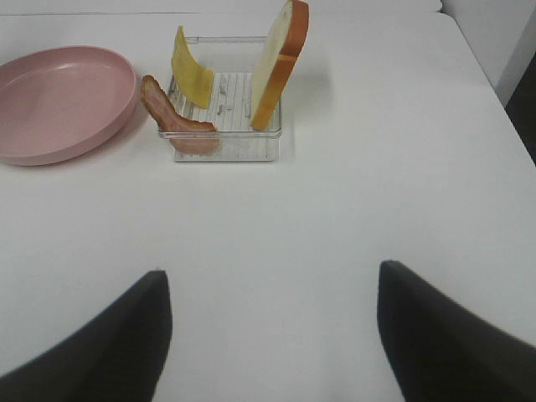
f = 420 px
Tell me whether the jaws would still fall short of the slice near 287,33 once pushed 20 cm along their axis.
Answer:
Yes.
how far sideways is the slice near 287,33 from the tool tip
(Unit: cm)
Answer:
Right 2.5 cm.
